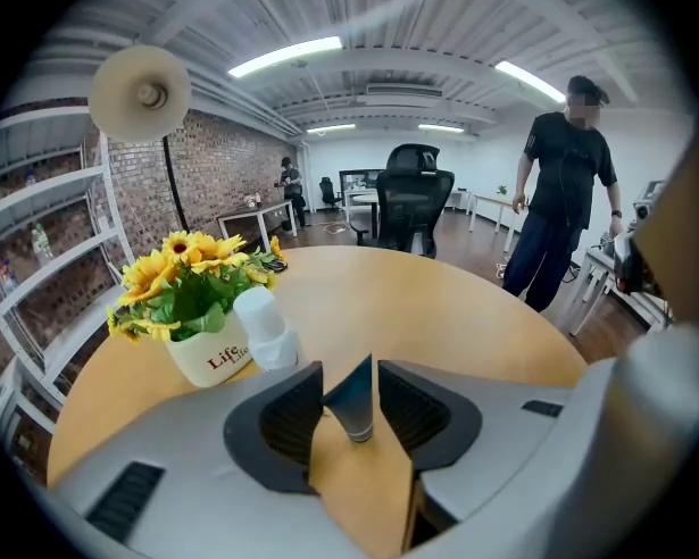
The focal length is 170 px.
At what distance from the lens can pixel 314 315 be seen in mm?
296

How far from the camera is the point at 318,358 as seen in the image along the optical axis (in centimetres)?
22.1

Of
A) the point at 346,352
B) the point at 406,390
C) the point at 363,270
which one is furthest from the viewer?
the point at 363,270

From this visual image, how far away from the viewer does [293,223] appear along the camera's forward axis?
325.6 cm

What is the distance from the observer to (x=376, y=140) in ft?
14.248

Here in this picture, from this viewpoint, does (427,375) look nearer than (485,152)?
Yes

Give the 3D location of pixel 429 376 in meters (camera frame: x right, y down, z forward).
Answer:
(0.039, 0.048, 0.074)

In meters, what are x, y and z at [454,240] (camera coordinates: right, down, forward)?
(1.909, -0.706, 2.803)

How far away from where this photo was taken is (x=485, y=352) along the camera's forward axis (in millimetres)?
198

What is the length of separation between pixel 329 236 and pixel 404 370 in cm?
330.7

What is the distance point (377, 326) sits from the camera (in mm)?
265

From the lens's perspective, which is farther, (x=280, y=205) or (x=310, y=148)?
(x=310, y=148)

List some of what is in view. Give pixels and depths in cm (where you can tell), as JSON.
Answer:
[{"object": "white bottle", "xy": [261, 324], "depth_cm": 10.5}, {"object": "dark tube", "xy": [352, 408]}, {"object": "sunflower pot", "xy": [210, 355], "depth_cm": 16.3}]

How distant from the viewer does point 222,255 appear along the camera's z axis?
0.176 m

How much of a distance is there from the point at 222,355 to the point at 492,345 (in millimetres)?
371

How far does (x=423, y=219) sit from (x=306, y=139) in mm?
5222

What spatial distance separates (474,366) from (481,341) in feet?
0.165

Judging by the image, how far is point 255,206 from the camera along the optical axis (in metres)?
2.552
